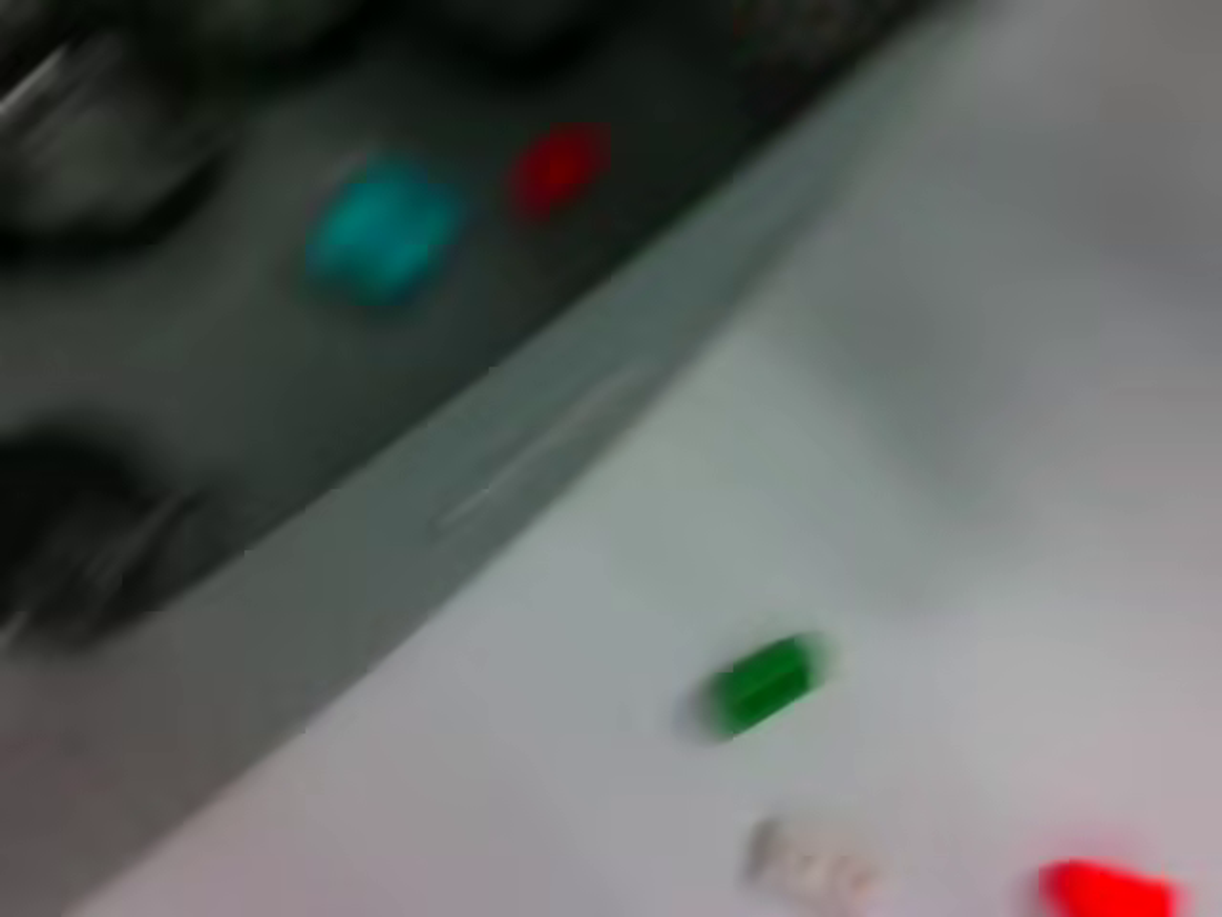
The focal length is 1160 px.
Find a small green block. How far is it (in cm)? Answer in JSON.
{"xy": [768, 682], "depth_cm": 31.9}
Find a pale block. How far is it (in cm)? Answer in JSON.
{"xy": [814, 862], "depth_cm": 31.3}
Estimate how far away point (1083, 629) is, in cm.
35.5
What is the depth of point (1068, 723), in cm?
34.3
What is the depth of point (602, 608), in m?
0.324
